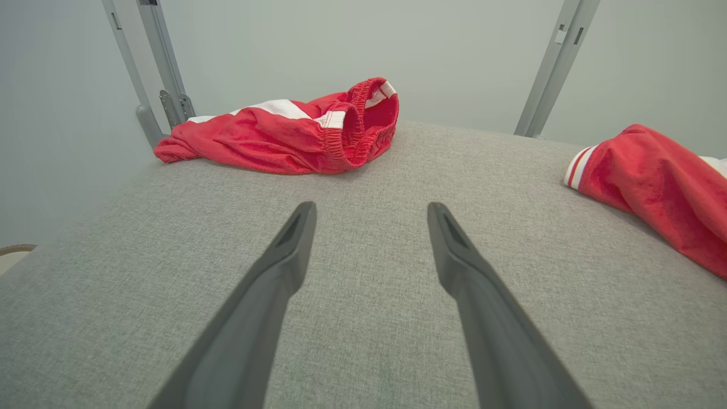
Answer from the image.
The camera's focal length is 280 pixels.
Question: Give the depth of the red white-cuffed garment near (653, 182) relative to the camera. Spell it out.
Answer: Twenty-four centimetres

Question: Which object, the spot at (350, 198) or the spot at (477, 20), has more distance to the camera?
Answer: The spot at (477, 20)

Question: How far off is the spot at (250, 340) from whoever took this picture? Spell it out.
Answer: Six centimetres

